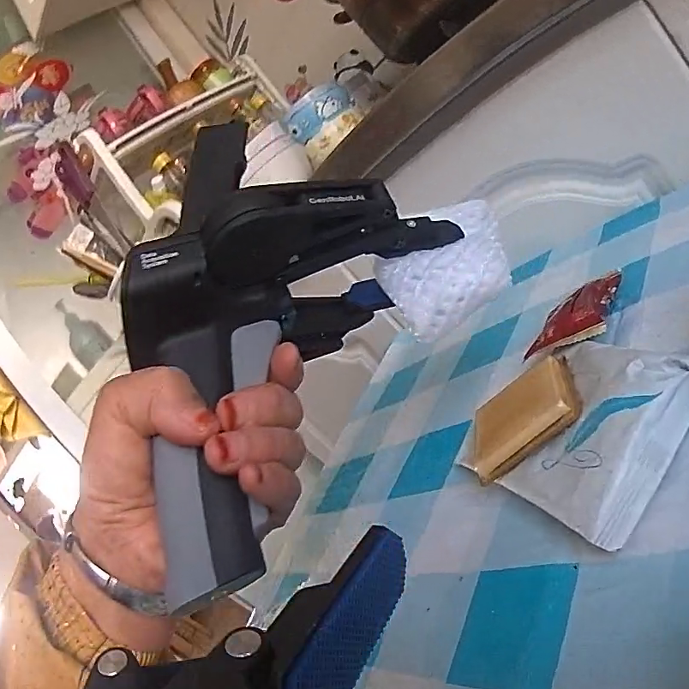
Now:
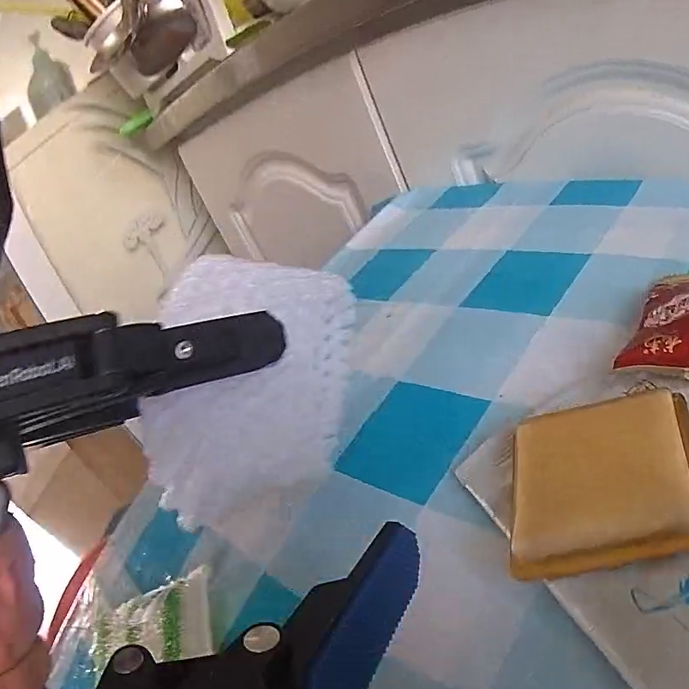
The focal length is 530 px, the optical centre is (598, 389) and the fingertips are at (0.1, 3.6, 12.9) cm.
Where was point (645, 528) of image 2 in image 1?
[541, 425]
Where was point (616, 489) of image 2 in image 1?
[521, 413]
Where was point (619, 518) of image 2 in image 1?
[525, 427]
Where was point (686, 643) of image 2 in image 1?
[568, 470]
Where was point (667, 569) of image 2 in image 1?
[559, 441]
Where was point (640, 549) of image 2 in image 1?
[542, 438]
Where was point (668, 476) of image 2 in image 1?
[547, 393]
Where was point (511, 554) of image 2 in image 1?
[480, 479]
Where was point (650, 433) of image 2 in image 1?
[538, 378]
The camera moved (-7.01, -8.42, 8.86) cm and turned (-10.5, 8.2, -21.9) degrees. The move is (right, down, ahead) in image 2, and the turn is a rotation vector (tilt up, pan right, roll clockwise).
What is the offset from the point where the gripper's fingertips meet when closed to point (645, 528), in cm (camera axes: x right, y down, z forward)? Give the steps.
In image 1: (541, 425)
Lens distortion: small
Corrected for the turn = (541, 425) rotated by (10.5, -8.2, 21.9) degrees = (472, 290)
Parallax in y = 290 − 528 = -238 px
Pixels from centre = 290 − 389 = -99 px
Depth = (focal length × move down − pixels from centre × move ahead) / parallax = (530 × (-8.42) − (-99) × 8.86) / (-238) = (-4462.6 − (-877.14)) / (-238) = -3585.46 / (-238) = 15.1 cm
Right of the camera ≈ 1.4 cm
Down from the camera ≈ 4.1 cm
Offset = (right, down, depth) − fingertips = (1.4, 4.1, 15.1) − (0.1, 3.6, 12.9) = (1.3, 0.5, 2.2) cm
Would closing now pinch that exact spot? no
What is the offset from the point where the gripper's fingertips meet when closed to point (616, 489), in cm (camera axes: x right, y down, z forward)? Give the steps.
In image 1: (521, 413)
Lens distortion: small
Corrected for the turn = (521, 413) rotated by (10.5, -8.2, 21.9) degrees = (457, 270)
Parallax in y = 270 − 489 = -219 px
Pixels from centre = 270 − 389 = -119 px
Depth = (focal length × move down − pixels from centre × move ahead) / parallax = (530 × (-8.42) − (-119) × 8.86) / (-219) = (-4462.6 − (-1054.34)) / (-219) = -3408.26 / (-219) = 15.6 cm
Right of the camera = (x − centre x) × depth / focal length = (616 − 598) × 15.6 / 530 = 0.5 cm
Down from the camera = (y − centre y) × depth / focal length = (489 − 389) × 15.6 / 530 = 2.9 cm
Offset = (right, down, depth) − fingertips = (0.5, 2.9, 15.6) − (0.1, 3.6, 12.9) = (0.4, -0.7, 2.7) cm
Would closing now pinch that exact spot? no
